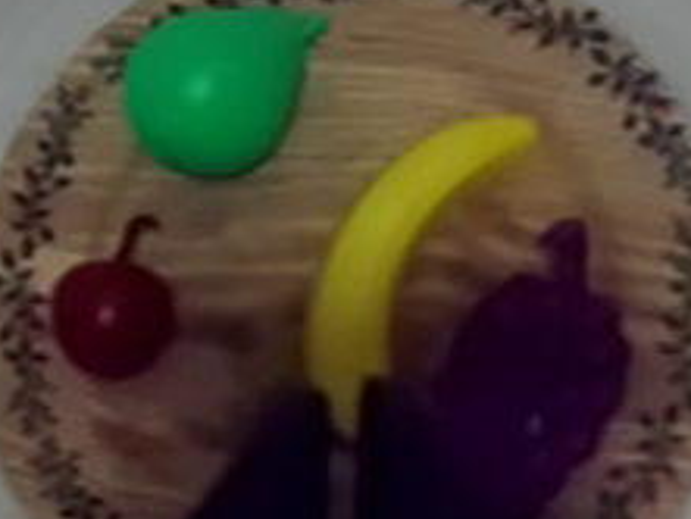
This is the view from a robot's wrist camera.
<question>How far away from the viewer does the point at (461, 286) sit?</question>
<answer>47.5 centimetres</answer>
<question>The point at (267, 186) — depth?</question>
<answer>49.3 centimetres</answer>
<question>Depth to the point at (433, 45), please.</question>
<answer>49.5 centimetres</answer>
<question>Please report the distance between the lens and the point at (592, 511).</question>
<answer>44.3 centimetres</answer>
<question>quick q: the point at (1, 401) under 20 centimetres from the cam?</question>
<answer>Nope</answer>
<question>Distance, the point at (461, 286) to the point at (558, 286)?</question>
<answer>5.4 centimetres</answer>
